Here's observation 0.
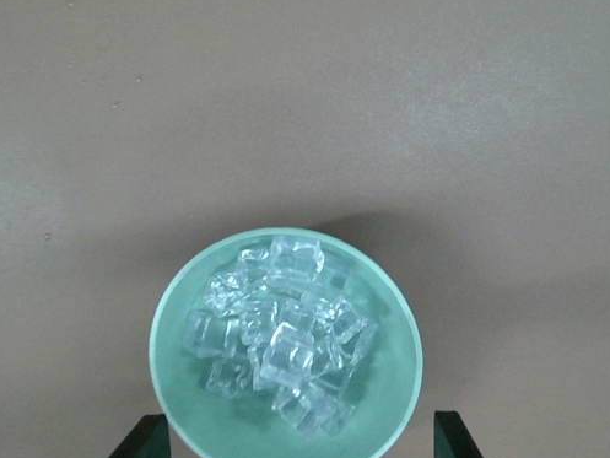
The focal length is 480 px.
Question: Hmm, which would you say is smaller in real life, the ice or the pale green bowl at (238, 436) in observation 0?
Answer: ice

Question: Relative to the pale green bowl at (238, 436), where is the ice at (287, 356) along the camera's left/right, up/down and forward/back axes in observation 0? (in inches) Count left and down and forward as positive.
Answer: -1.1, -1.8, -0.1

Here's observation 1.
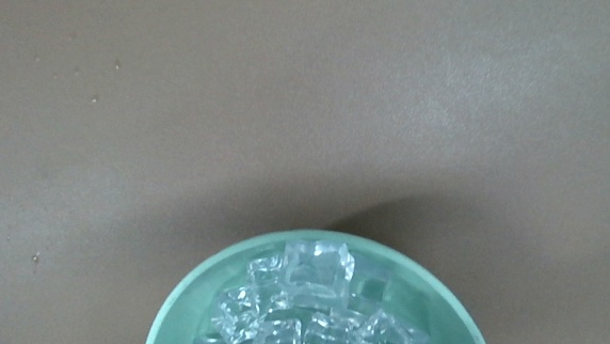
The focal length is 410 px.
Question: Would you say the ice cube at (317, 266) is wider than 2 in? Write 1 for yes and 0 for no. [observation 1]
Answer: 0

